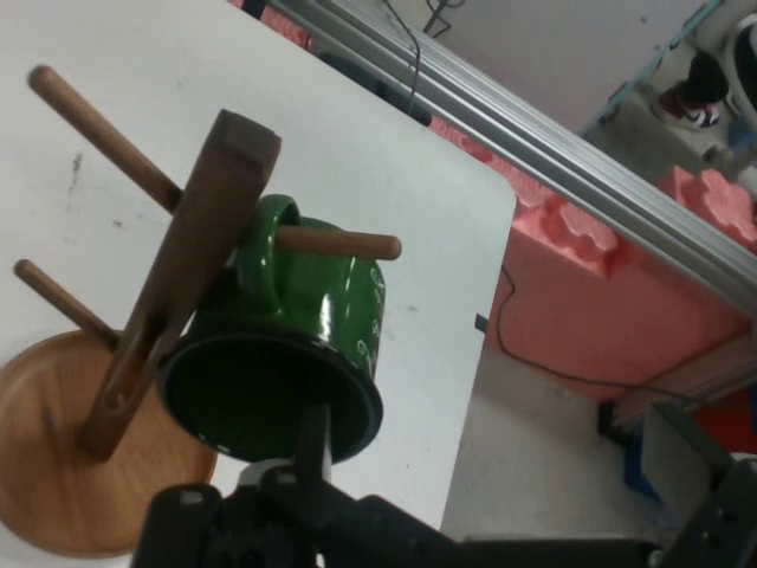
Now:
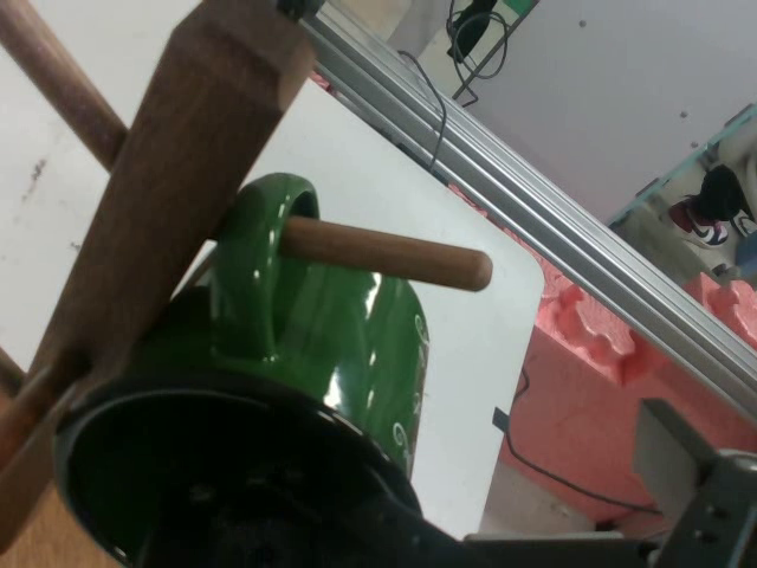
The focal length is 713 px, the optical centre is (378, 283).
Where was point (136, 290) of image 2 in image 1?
[192, 279]
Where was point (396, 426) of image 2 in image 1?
[359, 342]
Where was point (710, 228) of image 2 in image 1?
[701, 112]
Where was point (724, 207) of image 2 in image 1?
[713, 89]
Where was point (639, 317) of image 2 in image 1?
[615, 217]
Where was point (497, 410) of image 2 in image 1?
[478, 315]
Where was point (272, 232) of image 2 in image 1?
[270, 236]
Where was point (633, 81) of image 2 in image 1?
out of view
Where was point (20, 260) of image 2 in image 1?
[76, 241]
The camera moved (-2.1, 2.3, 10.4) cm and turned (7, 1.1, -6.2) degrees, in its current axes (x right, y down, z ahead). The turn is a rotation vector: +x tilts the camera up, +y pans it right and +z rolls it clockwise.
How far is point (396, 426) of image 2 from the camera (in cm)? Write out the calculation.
In image 1: (359, 342)
Lens distortion: small
Corrected for the turn = (359, 342) rotated by (-7, -1.1, 6.2) degrees = (334, 428)
Shift in x = 334 - 396 = -62 px
Pixels from centre = 334 - 378 = -44 px
Depth = (focal length * move right - pixels from centre * move ahead) / shift = (713 * (-2.1) - (-44) * 10.4) / (-62) = (-1497.3 - (-457.6)) / (-62) = -1039.7 / (-62) = 16.8 cm
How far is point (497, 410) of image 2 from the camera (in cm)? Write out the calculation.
In image 1: (478, 315)
Lens distortion: small
Corrected for the turn = (478, 315) rotated by (-7, -1.1, 6.2) degrees = (457, 413)
Shift in x = 457 - 497 = -40 px
Pixels from centre = 457 - 378 = 79 px
Depth = (focal length * move right - pixels from centre * move ahead) / shift = (713 * (-2.1) - 79 * 10.4) / (-40) = (-1497.3 - 821.6) / (-40) = -2318.9 / (-40) = 58.0 cm
